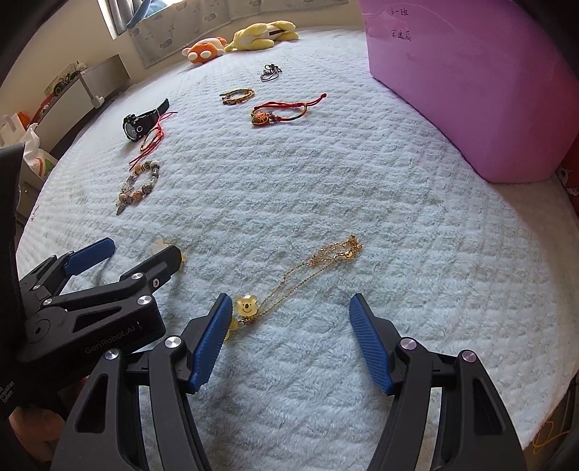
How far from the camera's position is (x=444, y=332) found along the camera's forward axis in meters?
0.10

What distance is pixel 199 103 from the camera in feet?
0.96

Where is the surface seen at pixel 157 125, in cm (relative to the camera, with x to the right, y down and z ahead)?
(-20.9, -19.2, 26.5)

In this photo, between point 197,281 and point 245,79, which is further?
point 245,79

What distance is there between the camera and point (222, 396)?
0.316ft

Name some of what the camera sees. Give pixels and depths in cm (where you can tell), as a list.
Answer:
- yellow bear charm (247, 305): 12.0 cm
- gold chain necklace (318, 261)

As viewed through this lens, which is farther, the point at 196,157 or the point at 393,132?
the point at 196,157

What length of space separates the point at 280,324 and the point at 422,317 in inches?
3.12

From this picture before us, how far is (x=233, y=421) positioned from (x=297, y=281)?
0.291 feet

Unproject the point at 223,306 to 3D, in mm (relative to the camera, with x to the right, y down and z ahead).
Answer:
(-33, 29, 104)

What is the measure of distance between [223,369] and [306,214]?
0.359 ft

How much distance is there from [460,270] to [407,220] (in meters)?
0.05

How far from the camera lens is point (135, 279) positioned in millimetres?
90

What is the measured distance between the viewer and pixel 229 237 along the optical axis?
5.81 inches

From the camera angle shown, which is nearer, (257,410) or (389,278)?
(257,410)

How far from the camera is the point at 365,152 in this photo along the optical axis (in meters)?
0.17

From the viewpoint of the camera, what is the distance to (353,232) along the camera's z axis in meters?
0.14

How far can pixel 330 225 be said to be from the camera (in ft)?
0.47
